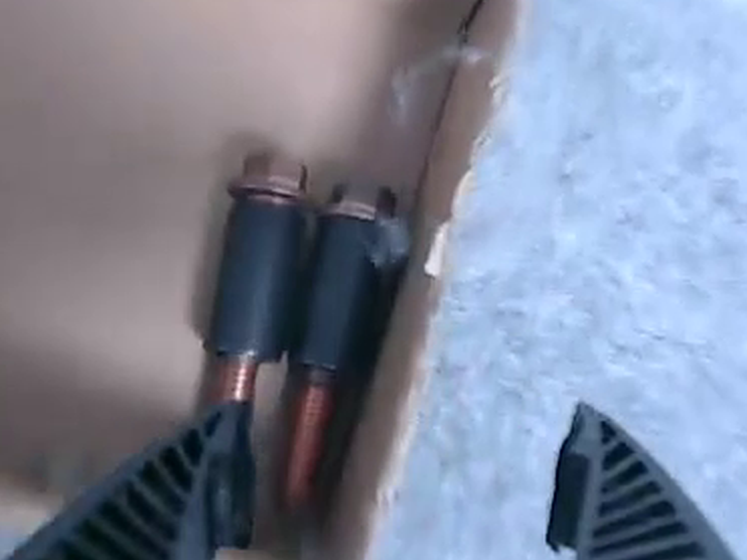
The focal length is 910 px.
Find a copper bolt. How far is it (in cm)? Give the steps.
Position in the image: (315, 395)
Edges: (290, 512), (319, 370)
Size in the image = sqrt((319 - 290)^2 + (512 - 370)^2) = 145 px
Real size ≈ 3.3 cm
Distance = focal length * real size / size in the image = 910 * 3.3 / 145 = 20.7 cm
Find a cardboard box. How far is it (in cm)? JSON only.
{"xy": [7, 17], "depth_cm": 23.0}
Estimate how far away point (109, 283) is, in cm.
21.8
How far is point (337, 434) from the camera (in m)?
0.21
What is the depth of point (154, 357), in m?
0.21
